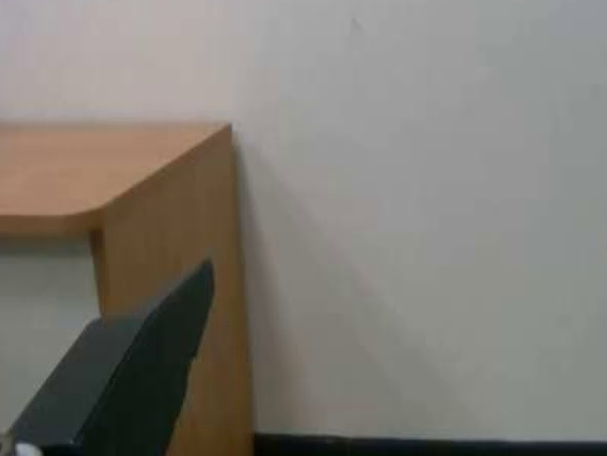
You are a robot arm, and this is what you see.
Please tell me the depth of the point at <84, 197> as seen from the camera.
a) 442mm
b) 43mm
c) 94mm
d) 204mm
a) 442mm
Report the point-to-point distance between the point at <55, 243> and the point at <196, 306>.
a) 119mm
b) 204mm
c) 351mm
c) 351mm
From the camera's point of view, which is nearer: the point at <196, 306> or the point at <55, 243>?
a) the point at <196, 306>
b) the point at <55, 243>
a) the point at <196, 306>
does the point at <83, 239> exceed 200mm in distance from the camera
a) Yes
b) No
a) Yes
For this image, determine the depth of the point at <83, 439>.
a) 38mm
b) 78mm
b) 78mm
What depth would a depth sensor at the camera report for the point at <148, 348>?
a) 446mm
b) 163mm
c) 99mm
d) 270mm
c) 99mm
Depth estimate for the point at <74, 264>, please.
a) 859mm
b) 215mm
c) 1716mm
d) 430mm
d) 430mm
